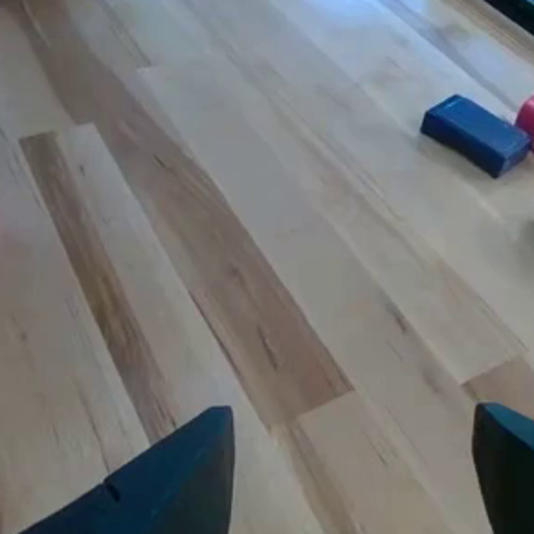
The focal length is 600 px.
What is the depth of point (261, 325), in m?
0.278
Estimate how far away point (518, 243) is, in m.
0.332
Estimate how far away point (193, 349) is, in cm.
26.6
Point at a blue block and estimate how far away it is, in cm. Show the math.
Pixel: (463, 125)
Edges: (434, 107), (519, 160)
Size in the image = √((519 - 434)² + (160 - 107)²) = 100 px
True size ≈ 6.3 cm
Depth = focal length · true size / size in the image = 600 · 6.3 / 100 = 37.8 cm
